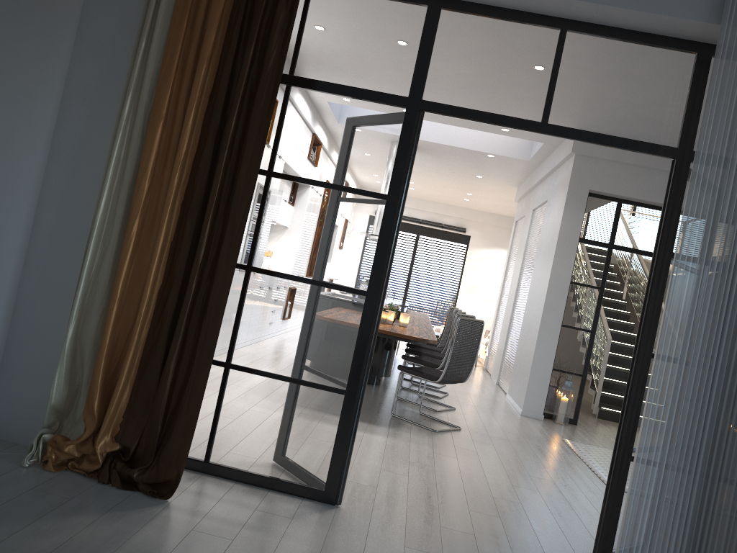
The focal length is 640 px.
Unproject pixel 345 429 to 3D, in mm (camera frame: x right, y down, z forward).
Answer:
(-117, 875, 3290)

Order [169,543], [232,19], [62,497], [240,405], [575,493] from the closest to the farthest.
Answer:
1. [169,543]
2. [62,497]
3. [232,19]
4. [240,405]
5. [575,493]

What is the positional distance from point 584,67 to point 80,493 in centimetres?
315

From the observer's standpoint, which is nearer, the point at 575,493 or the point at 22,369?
the point at 22,369

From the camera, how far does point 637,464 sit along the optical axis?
2.92 metres

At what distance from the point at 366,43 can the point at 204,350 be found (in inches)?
70.2

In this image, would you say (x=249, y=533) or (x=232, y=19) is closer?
(x=249, y=533)

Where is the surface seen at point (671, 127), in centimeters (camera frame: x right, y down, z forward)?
(154, -67, 324)

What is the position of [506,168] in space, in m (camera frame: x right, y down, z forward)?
(2.22, -1.46, 10.28)

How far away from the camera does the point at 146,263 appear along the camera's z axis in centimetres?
310

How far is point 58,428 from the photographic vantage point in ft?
10.3

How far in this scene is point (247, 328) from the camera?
336 cm

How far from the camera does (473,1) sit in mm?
3320

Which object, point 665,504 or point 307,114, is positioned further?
point 307,114

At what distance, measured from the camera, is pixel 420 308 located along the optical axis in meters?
16.0

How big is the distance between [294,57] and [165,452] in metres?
2.09

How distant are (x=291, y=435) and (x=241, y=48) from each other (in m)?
1.97

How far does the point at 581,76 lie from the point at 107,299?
2.64 m

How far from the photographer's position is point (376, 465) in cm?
414

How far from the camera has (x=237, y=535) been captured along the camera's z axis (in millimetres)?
2705

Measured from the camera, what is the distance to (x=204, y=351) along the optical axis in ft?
9.64

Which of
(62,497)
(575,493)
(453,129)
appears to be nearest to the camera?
(62,497)

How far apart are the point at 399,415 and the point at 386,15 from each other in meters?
3.70
